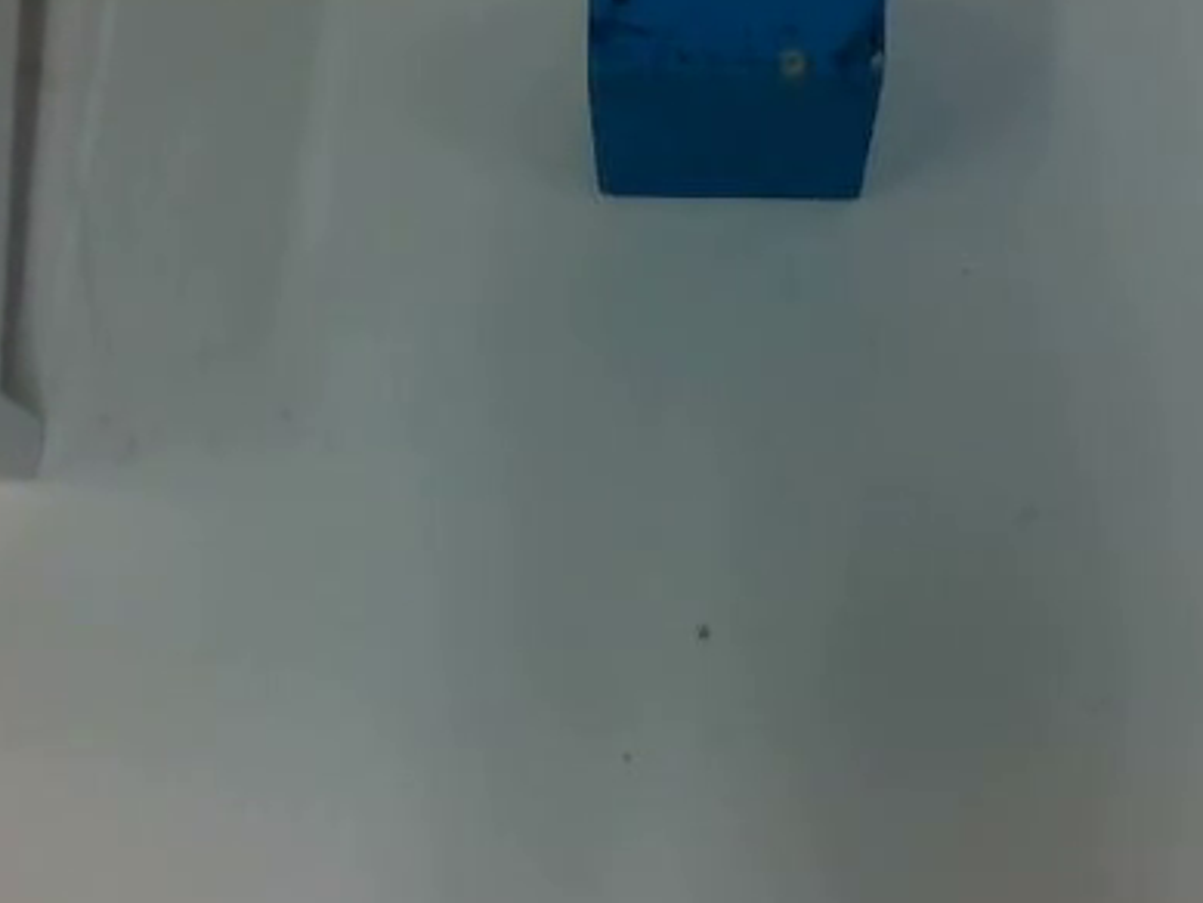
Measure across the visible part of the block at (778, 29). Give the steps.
Physical size ≈ 5.0 cm
Opposite edges: (589, 29), (886, 29)
Apparent size = 886 - 589 = 297 px
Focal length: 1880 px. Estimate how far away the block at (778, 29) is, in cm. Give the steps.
Depth = focal length · physical size / apparent size = 1880 · 5.0 / 297 = 31.6 cm
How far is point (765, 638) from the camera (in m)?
0.350
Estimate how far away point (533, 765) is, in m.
0.346
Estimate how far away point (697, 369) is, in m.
0.361
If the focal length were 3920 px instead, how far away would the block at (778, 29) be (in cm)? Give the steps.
Depth = focal length · physical size / apparent size = 3920 · 5.0 / 297 = 66.0 cm
